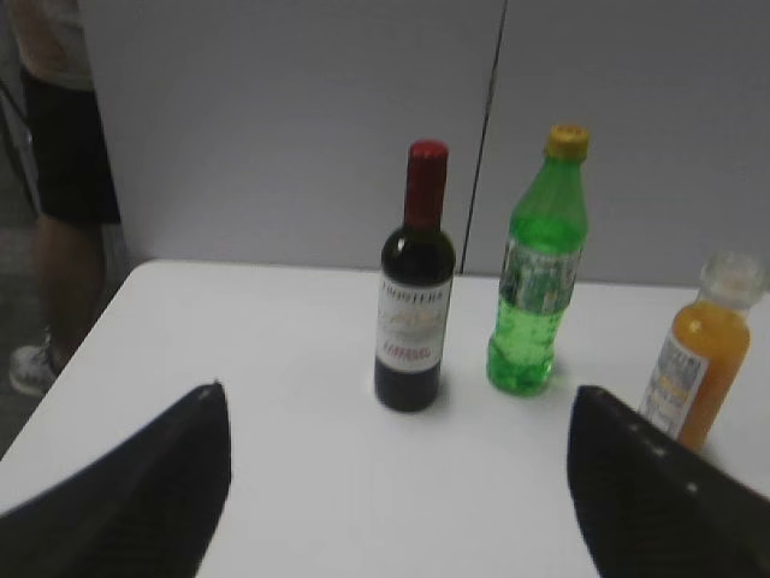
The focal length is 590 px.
**What's the sideways correction so the jaws line up with the green bottle @ (549, 222)?**
right: 4.9 in

**What's the approach distance from the fingertips to the green bottle @ (549, 222)?**
13.9 in

